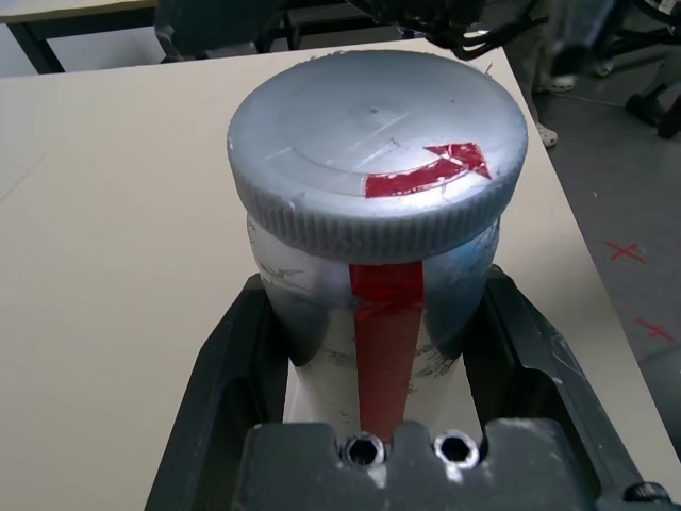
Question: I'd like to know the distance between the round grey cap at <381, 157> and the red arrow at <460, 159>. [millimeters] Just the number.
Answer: 13

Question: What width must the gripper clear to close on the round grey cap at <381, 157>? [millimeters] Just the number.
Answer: 49

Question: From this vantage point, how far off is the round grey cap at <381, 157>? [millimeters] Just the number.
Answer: 67

